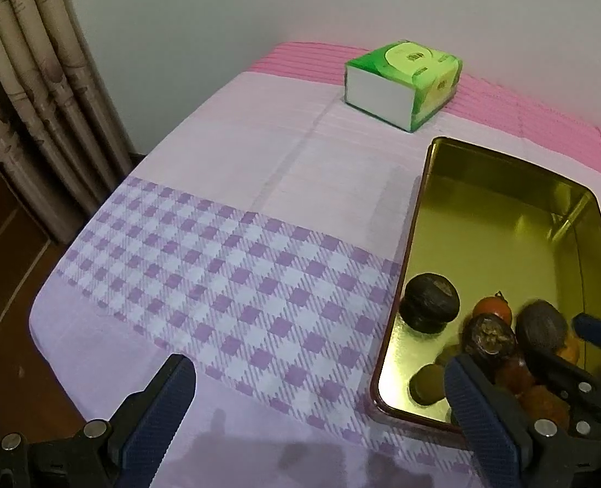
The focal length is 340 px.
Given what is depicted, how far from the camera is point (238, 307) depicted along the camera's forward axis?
24.2 cm

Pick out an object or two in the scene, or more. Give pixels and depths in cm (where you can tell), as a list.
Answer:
- beige patterned curtain (16,57)
- cloth (234,286): 25.2 cm

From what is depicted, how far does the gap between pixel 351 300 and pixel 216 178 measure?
0.597 ft

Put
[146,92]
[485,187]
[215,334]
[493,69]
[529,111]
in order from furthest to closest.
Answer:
[146,92]
[493,69]
[529,111]
[485,187]
[215,334]

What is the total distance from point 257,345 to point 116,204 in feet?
0.725

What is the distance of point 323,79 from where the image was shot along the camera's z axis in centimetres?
43.0

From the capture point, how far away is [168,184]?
327 mm

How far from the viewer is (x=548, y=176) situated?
0.244 m

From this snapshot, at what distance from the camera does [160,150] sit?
1.199 feet

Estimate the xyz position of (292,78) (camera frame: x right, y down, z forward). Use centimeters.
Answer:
(-1.3, -23.3, 43.7)

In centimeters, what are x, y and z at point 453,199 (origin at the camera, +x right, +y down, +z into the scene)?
(13.9, -4.2, 28.4)

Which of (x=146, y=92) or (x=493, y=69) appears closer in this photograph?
(x=493, y=69)

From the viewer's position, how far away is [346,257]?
0.259 meters

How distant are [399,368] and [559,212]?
23.1 centimetres

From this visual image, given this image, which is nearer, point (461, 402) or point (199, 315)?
point (461, 402)

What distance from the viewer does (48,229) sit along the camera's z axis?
85.3 cm

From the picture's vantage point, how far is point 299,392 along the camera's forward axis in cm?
20.3

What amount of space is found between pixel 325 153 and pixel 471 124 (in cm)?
19.5
